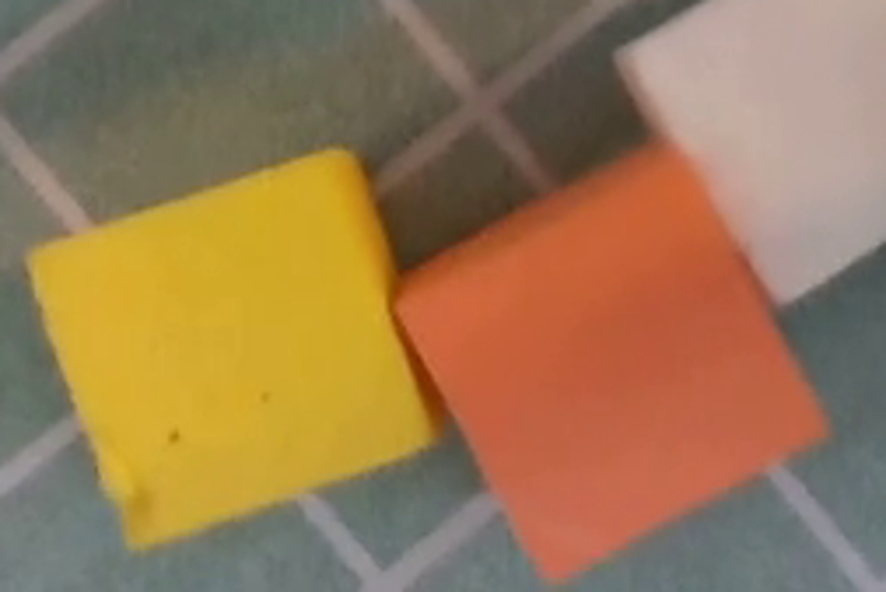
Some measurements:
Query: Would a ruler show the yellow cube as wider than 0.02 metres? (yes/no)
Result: yes
